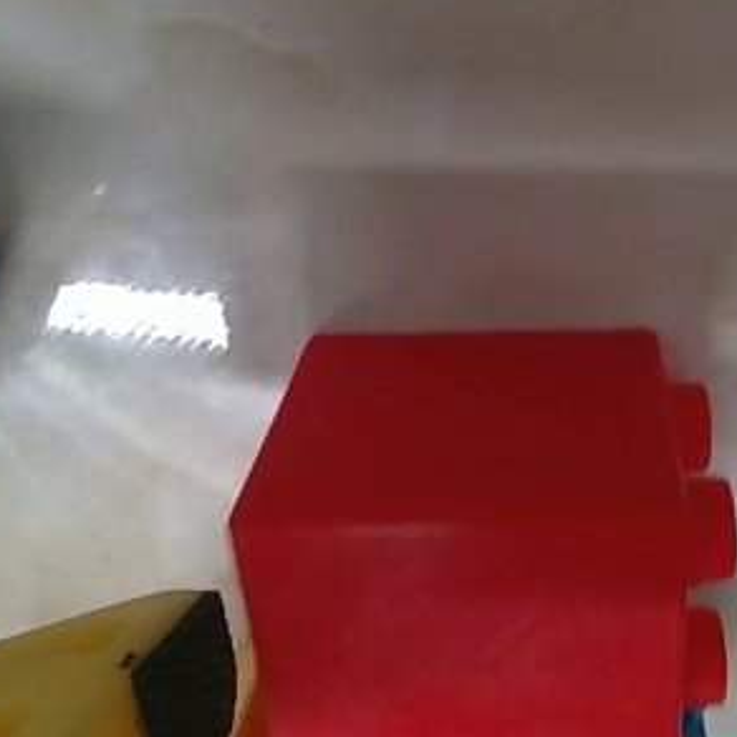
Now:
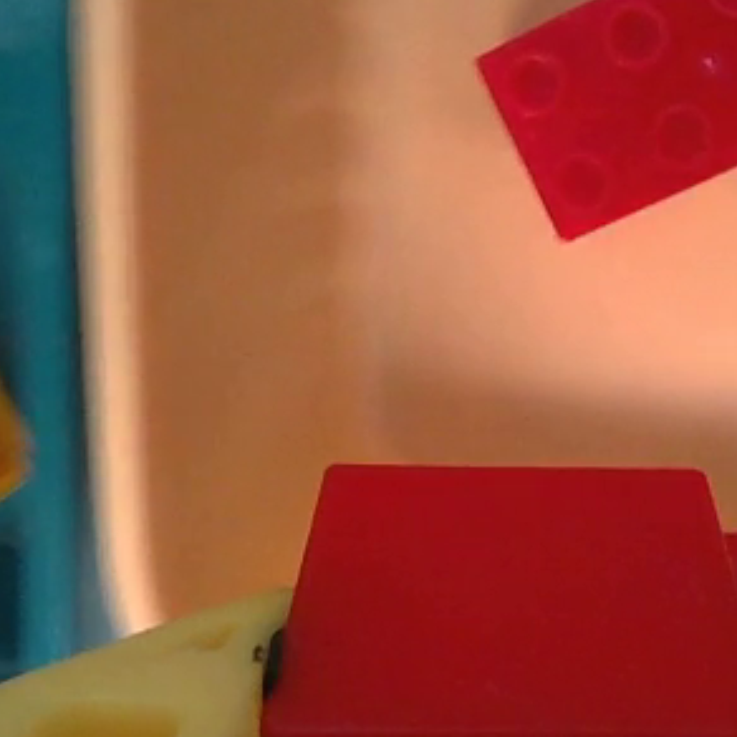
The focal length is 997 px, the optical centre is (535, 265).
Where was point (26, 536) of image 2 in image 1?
out of view
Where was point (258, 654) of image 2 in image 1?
on the gripper
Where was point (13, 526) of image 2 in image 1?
out of view
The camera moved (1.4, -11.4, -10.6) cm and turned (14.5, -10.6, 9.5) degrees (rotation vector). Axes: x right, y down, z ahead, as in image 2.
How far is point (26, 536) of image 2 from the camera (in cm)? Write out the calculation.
Same point in image 1: out of view, so can't triangulate
Estimated depth ≈ 20.2 cm
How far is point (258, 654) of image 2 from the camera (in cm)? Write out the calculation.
Same point in image 1: it moves with the camera, so can't triangulate
Estimated depth ≈ 7.5 cm
